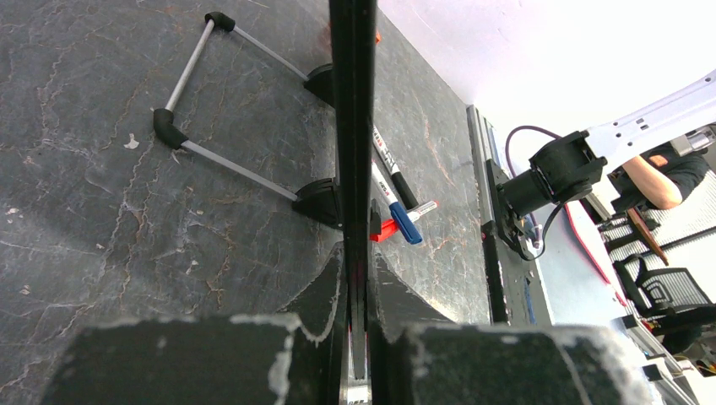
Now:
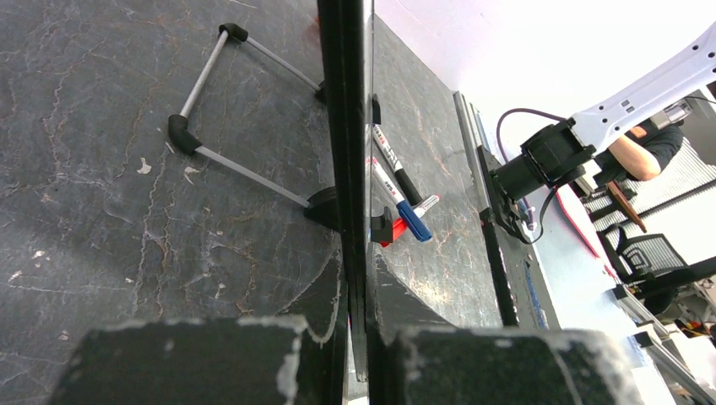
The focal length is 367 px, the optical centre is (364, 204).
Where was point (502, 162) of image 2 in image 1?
[510, 176]
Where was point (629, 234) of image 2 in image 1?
[650, 266]
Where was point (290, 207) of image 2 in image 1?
[276, 197]
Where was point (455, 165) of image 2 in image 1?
[460, 176]
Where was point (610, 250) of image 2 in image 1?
[629, 281]
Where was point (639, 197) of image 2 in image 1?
[663, 229]
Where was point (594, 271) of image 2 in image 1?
[604, 297]
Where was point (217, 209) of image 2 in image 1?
[200, 190]
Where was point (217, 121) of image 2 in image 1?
[212, 108]
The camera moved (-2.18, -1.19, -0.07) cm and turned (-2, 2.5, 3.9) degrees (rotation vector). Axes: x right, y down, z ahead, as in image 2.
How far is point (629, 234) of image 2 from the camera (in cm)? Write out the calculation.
In image 1: (650, 266)
Lens distortion: small
Without the rotation = (650, 266) rotated by (2, -2.5, -3.9) degrees = (627, 233)
Parallax in x = 627 - 629 = -2 px, too small to triangulate
Depth by eye ≈ 337.4 cm
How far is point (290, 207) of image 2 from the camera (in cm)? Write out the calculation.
In image 1: (276, 197)
Lens distortion: small
Without the rotation = (276, 197) rotated by (2, -2.5, -3.9) degrees = (258, 191)
Parallax in x = 258 - 290 = -32 px
Pixels from centre = 258 - 364 = -106 px
Depth = (focal length * move right - pixels from centre * move ahead) / parallax = (367 * (-2.18) - (-106) * (-0.07)) / (-32) = (-800.06 - 7.42) / (-32) = -807.48 / (-32) = 25.2 cm
